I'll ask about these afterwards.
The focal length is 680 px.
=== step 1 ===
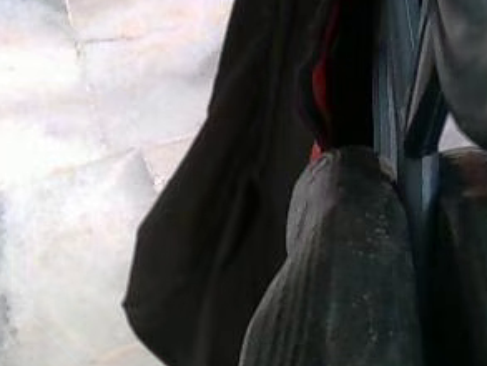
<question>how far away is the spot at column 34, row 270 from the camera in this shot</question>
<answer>34.5 inches</answer>
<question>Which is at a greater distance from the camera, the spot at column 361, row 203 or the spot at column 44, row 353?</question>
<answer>The spot at column 44, row 353</answer>
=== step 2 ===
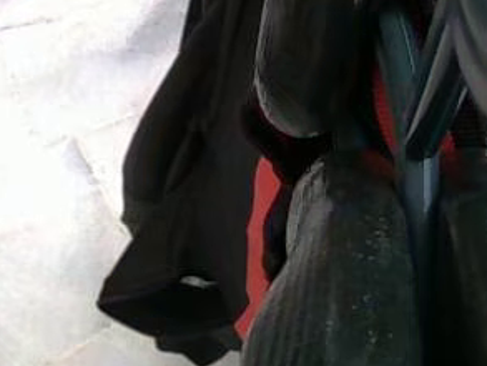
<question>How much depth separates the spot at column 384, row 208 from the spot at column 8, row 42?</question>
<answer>34.8 inches</answer>
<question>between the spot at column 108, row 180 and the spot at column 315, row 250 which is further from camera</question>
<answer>The spot at column 108, row 180</answer>
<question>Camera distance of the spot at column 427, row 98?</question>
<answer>2.7 inches</answer>
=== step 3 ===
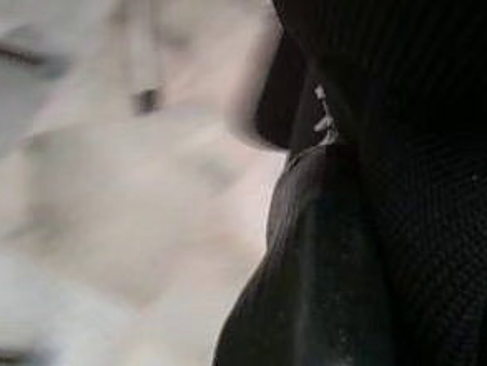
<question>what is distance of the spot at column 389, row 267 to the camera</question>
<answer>2.4 inches</answer>
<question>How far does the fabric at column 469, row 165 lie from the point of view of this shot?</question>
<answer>2.3 inches</answer>
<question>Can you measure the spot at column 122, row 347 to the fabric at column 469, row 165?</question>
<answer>31.6 inches</answer>
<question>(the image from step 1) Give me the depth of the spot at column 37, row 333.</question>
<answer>33.4 inches</answer>
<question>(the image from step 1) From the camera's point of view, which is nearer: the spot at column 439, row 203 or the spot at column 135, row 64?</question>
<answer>The spot at column 439, row 203</answer>
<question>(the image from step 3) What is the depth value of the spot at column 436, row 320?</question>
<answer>2.2 inches</answer>
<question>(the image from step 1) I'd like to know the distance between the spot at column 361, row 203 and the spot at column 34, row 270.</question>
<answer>33.6 inches</answer>
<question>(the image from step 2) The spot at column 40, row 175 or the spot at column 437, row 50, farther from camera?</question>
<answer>The spot at column 40, row 175</answer>
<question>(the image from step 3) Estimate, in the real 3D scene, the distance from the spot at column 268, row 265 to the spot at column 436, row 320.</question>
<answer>0.7 inches</answer>
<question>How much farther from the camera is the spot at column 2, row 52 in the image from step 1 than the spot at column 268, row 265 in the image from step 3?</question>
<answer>36.4 inches</answer>
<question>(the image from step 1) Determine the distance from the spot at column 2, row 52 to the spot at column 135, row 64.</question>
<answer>7.0 inches</answer>
